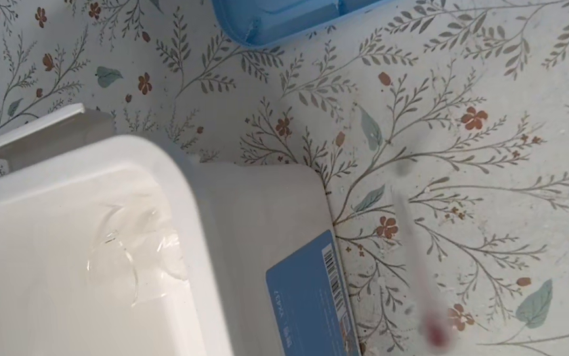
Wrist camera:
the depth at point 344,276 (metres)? 0.318
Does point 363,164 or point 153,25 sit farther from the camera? point 153,25
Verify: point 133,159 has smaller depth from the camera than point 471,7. yes
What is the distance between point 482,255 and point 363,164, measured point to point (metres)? 0.099
